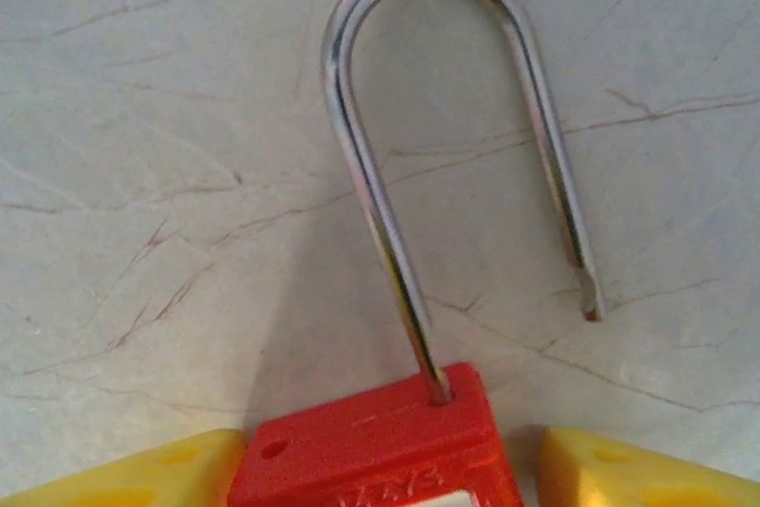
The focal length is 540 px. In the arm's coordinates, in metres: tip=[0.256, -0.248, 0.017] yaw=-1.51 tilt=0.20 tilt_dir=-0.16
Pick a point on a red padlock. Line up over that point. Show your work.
Red padlock: pixel (386, 484)
Where the gripper would land: (393, 457)
Offset right in the image ≈ -0.002 m
Offset up in the image ≈ 0.009 m, after correcting for the viewing angle (in raw pixels, the point is below the landing spot)
Image right, in the arm's axes = (cos(yaw), sin(yaw)) = (cos(-1.51), sin(-1.51)) = (0.061, -0.998)
Image up, in the arm's axes = (-sin(yaw), cos(yaw)) = (0.998, 0.061)
Move = offset right × image right + offset up × image up = -0.002 × (0.061, -0.998) + 0.009 × (0.998, 0.061) = (0.009, 0.003) m
Goal = tip + move = (0.256, -0.248) + (0.009, 0.003) = (0.265, -0.245) m
Distance to move = √(0.009² + 0.003²) = 0.009 m
Lined up before the move (within 0.02 m)? 0.009 < 0.02, so yes
